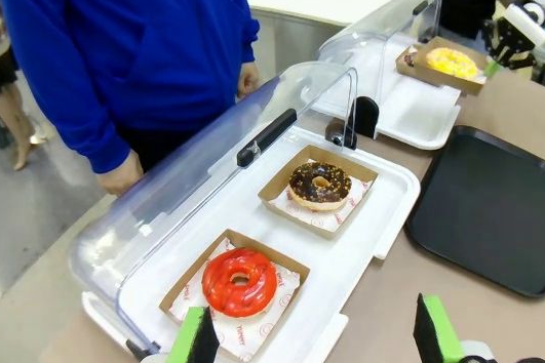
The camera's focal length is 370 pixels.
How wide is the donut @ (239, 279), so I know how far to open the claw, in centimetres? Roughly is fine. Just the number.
9
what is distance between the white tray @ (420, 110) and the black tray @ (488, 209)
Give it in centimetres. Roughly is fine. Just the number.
28
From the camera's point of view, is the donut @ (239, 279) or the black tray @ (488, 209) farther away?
black tray
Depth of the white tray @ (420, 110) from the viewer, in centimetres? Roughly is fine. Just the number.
74
